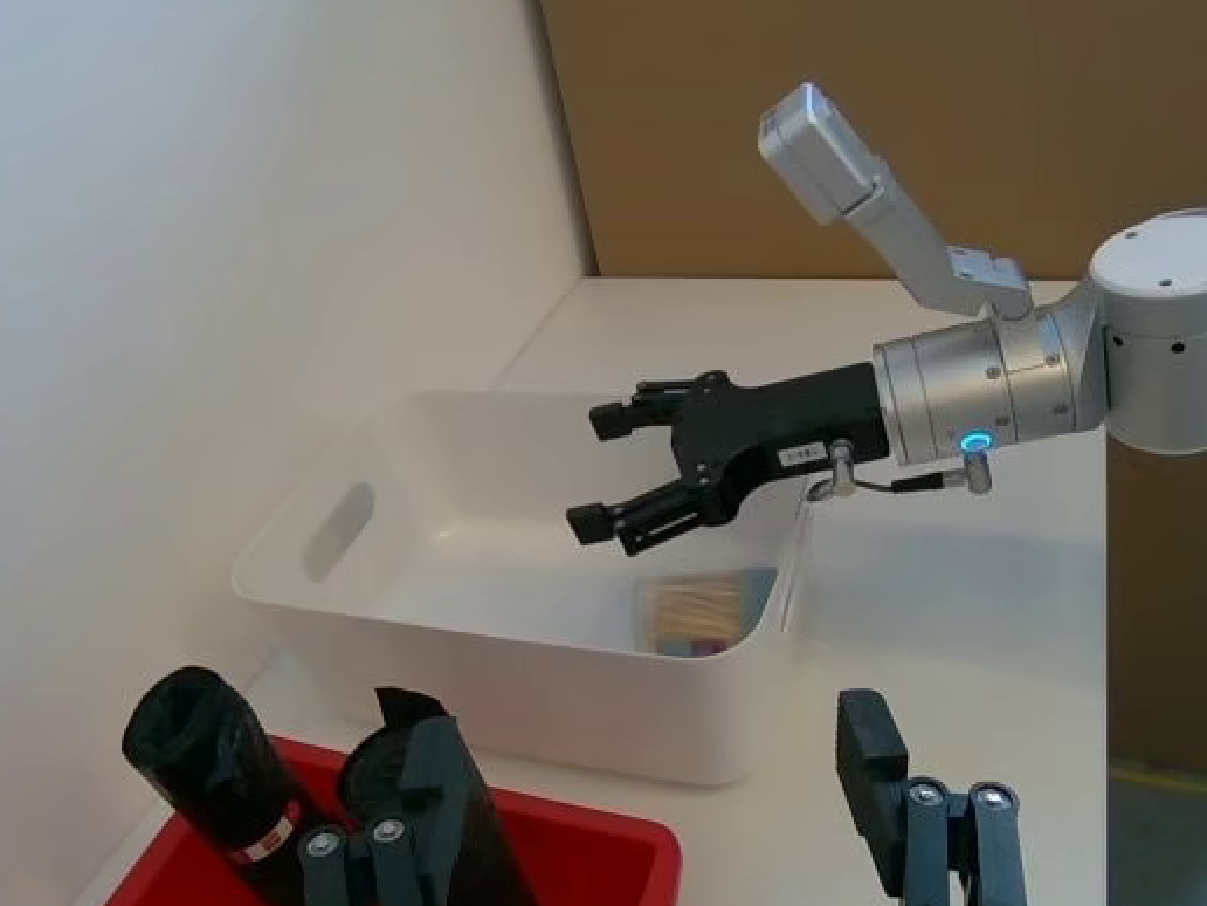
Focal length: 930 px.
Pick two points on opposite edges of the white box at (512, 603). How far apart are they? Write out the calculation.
Actual size ≈ 21.6 cm
Edge pixels: (487, 746), (549, 396)
Apparent size = √((549 − 487)² + (746 − 396)²) = 355 px
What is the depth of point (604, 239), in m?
0.944
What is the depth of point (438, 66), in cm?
73.2
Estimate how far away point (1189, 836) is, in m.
1.042
